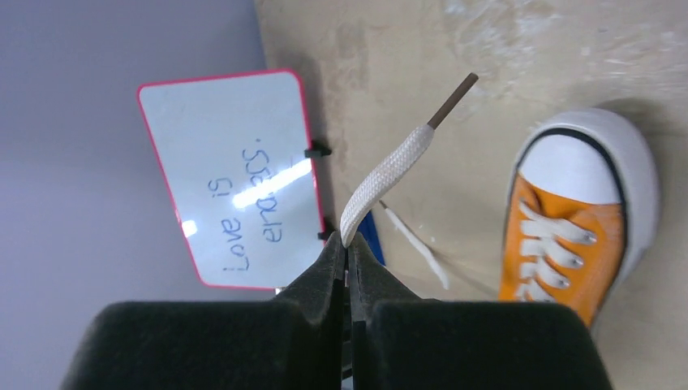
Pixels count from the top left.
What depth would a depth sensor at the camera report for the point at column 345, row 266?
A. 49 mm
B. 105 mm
B.
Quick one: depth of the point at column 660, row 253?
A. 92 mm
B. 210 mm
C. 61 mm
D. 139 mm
B.
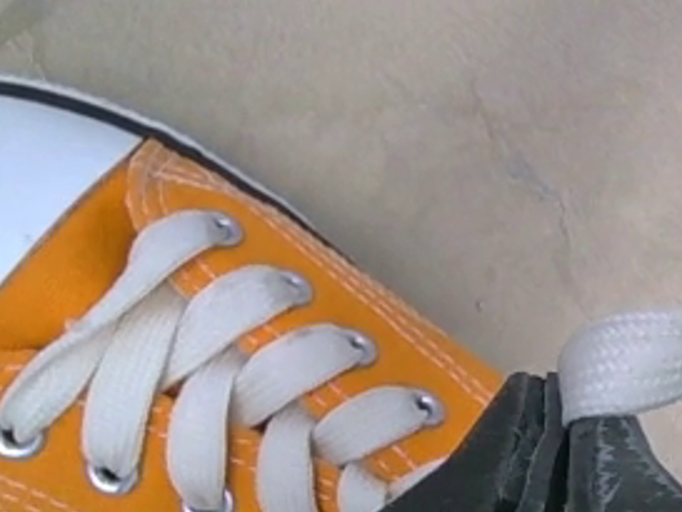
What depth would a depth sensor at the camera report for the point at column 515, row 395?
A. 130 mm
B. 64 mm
A.
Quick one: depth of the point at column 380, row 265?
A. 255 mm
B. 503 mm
A.
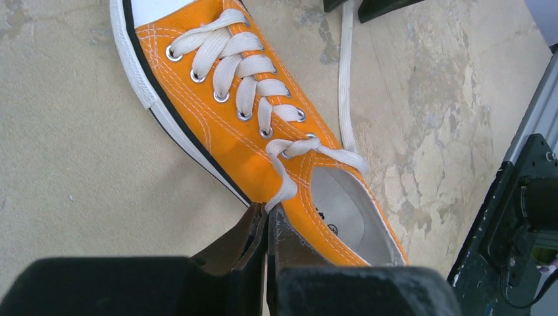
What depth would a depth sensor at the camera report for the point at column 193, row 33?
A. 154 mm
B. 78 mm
A.
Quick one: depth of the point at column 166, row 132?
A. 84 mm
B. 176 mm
B.
